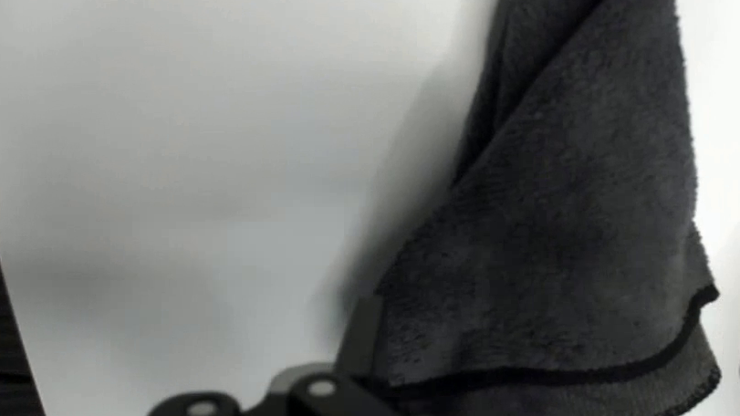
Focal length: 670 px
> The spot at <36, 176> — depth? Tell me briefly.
Relative to the camera, the spot at <36, 176> sits at a depth of 22.3 cm.
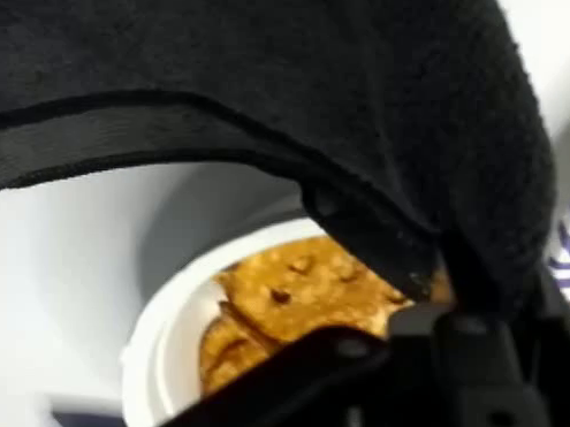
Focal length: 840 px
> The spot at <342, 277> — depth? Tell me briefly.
Relative to the camera, the spot at <342, 277> sits at a depth of 30.0 cm.
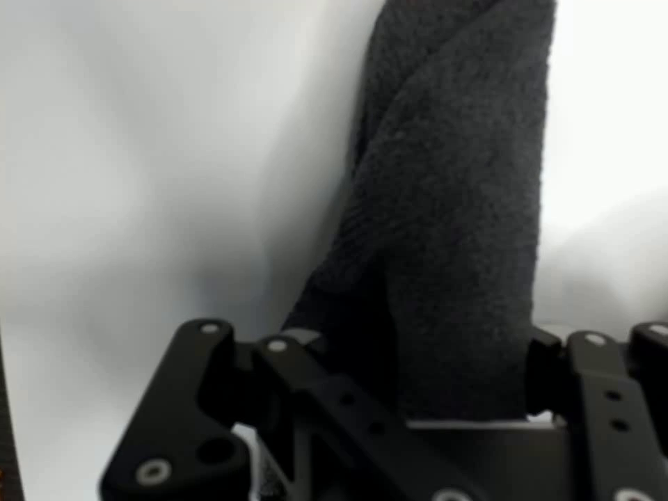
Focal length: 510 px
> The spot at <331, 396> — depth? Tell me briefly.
Relative to the camera, the spot at <331, 396> sits at a depth of 9.4 cm.
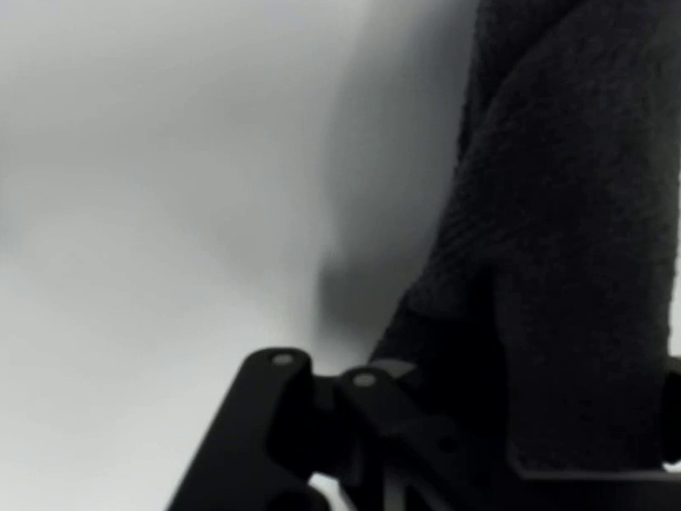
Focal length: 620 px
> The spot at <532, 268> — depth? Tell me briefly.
Relative to the camera, the spot at <532, 268> sits at a depth of 13.1 cm.
